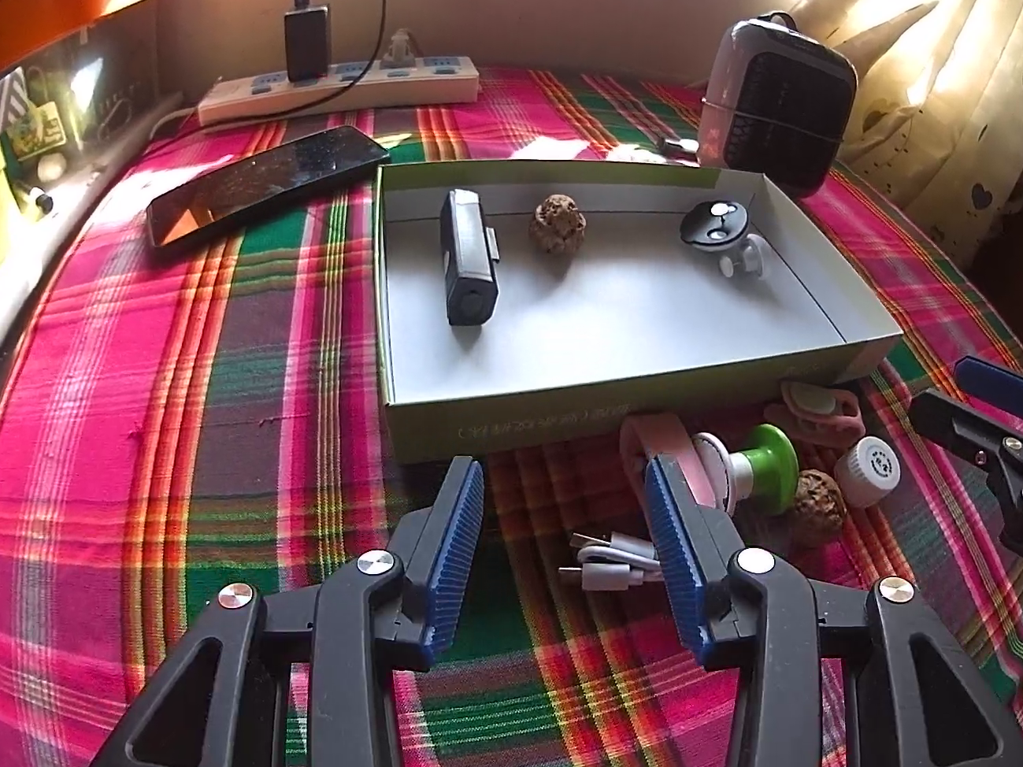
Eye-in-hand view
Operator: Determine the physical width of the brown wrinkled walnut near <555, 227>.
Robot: around 2.7 centimetres
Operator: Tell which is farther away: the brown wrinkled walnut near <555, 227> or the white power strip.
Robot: the white power strip
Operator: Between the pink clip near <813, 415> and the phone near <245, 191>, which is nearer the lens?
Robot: the pink clip
